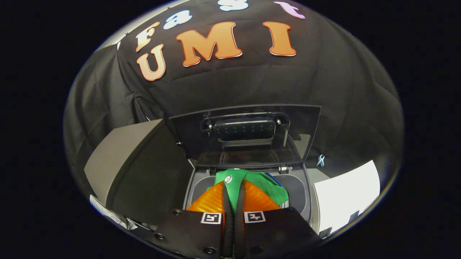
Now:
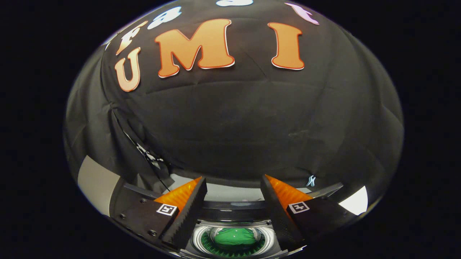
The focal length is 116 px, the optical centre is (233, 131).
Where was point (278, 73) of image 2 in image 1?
[276, 59]
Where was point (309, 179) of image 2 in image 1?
[319, 159]
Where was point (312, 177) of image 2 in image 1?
[321, 157]
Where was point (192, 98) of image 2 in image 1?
[211, 81]
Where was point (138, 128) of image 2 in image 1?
[159, 114]
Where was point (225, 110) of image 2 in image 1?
[238, 89]
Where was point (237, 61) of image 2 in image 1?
[244, 52]
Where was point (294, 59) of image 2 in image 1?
[287, 48]
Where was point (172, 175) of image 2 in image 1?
[189, 160]
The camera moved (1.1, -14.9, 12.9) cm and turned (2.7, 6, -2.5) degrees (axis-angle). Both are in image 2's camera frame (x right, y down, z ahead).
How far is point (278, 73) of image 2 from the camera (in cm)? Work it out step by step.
Match in image 1: (276, 59)
Lens distortion: too large to triangulate
Depth ≈ 44.3 cm
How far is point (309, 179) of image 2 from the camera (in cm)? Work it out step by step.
Match in image 1: (319, 159)
Lens distortion: too large to triangulate
Depth ≈ 86.8 cm
